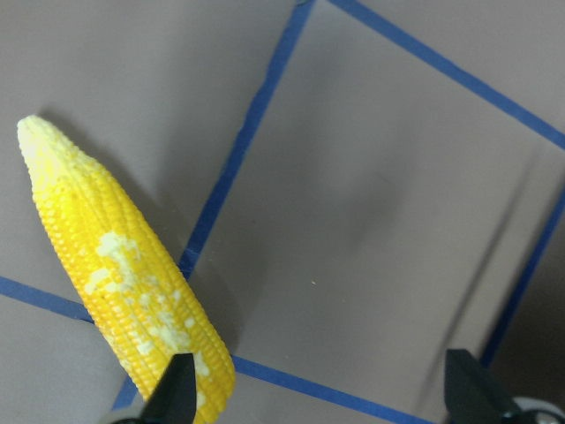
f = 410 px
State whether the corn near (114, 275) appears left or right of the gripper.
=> left
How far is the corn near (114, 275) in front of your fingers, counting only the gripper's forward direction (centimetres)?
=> 5.2
